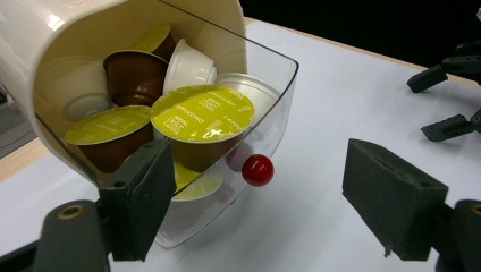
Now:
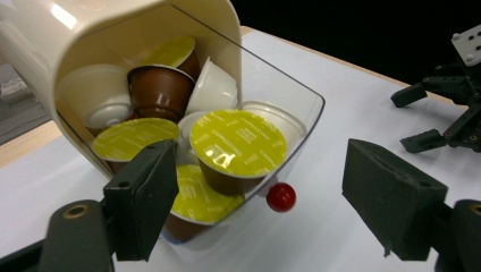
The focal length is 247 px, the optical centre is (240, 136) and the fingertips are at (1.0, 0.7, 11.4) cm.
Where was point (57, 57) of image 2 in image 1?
[34, 59]
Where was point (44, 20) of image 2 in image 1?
[29, 25]
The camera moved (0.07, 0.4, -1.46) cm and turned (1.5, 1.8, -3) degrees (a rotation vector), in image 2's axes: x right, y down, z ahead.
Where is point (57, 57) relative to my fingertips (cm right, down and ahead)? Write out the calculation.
Same point in image 1: (34, 59)
Lens distortion: small
Without the rotation = (34, 59) rotated by (-1.5, -1.8, 3) degrees = (27, 53)
Disparity in x = 27 - 57 = -30 px
Pixels from centre = 27 - 240 = -213 px
Depth = (focal length × move right - pixels from centre × move ahead) / disparity = (247 × 0.07 - (-213) × (-1.46)) / (-30) = (17.29 - 310.98) / (-30) = -293.69 / (-30) = 9.8 cm
Right of the camera ≈ -7.4 cm
Down from the camera ≈ -3.2 cm
From the fingertips = (right, down, depth) - fingertips = (-7.4, -3.2, 9.8) - (1.0, 0.7, 11.4) = (-8.4, -3.9, -1.6) cm
If I closed now, would that point be between the fingertips? no
